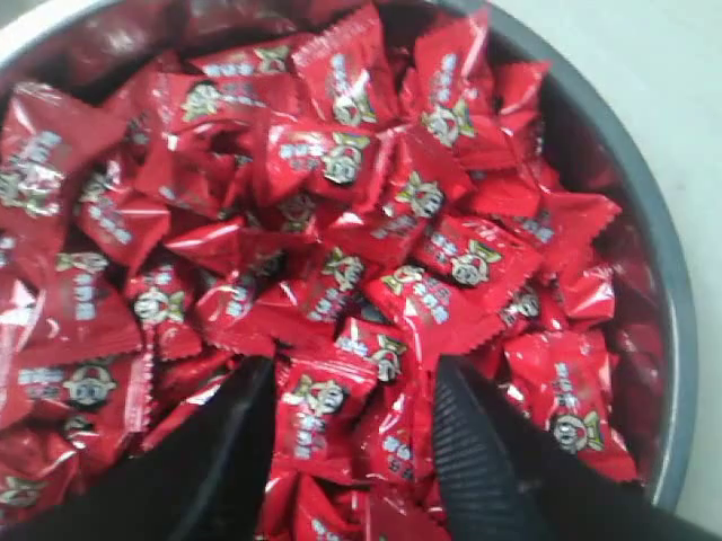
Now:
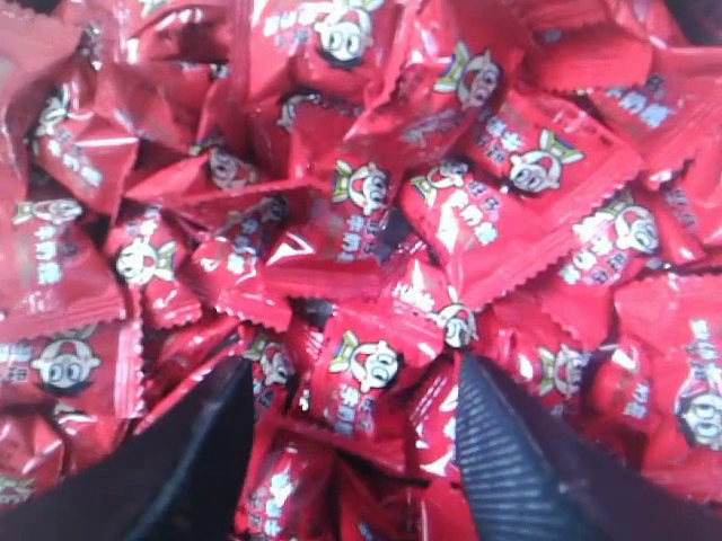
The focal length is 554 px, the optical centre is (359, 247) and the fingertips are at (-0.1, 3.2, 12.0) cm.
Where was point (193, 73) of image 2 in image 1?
[221, 161]
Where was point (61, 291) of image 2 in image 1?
[93, 326]
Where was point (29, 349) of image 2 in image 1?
[62, 372]
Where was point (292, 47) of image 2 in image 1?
[305, 172]
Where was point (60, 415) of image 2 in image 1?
[71, 430]
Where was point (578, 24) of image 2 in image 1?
[497, 167]
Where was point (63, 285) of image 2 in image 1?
[95, 322]
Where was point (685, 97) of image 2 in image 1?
[562, 224]
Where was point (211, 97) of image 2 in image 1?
[236, 178]
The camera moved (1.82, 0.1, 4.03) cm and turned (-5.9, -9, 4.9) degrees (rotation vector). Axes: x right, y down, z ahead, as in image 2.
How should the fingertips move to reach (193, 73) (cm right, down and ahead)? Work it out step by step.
Same point in image 1: (221, 161)
Lens distortion: small
With the camera's turn undone = (221, 161) rotated by (5.9, 9, -4.9) degrees = (300, 113)
Disparity in x = 300 − 193 = 107 px
Pixels from centre = 300 − 359 = -59 px
Depth = (focal length × move right − pixels from centre × move ahead) ÷ disparity = (554 × 1.82 − (-59) × 4.03) ÷ 107 = (1008.28 − (-237.77)) ÷ 107 = 1246.05 ÷ 107 = 11.6 cm
Right of the camera = (x − centre x) × depth ÷ focal length = (193 − 359) × 11.6 ÷ 554 = -3.5 cm
Down from the camera = (y − centre y) × depth ÷ focal length = (73 − 247) × 11.6 ÷ 554 = -3.6 cm
Offset = (right, down, depth) − fingertips = (-3.5, -3.6, 11.6) − (-0.1, 3.2, 12.0) = (-3.4, -6.8, -0.4) cm
Would the fingertips close on that exact spot? no
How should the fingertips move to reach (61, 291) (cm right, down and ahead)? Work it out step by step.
Same point in image 1: (93, 326)
Lens distortion: small
With the camera's turn undone = (93, 326) rotated by (5.9, 9, -4.9) degrees = (200, 283)
Disparity in x = 200 − 61 = 139 px
Pixels from centre = 200 − 359 = -159 px
Depth = (focal length × move right − pixels from centre × move ahead) ÷ disparity = (554 × 1.82 − (-159) × 4.03) ÷ 139 = (1008.28 − (-640.77)) ÷ 139 = 1649.05 ÷ 139 = 11.9 cm
Right of the camera = (x − centre x) × depth ÷ focal length = (61 − 359) × 11.9 ÷ 554 = -6.4 cm
Down from the camera = (y − centre y) × depth ÷ focal length = (291 − 247) × 11.9 ÷ 554 = 0.9 cm
Offset = (right, down, depth) − fingertips = (-6.4, 0.9, 11.9) − (-0.1, 3.2, 12.0) = (-6.3, -2.3, -0.1) cm
Would the fingertips close on that exact spot? no
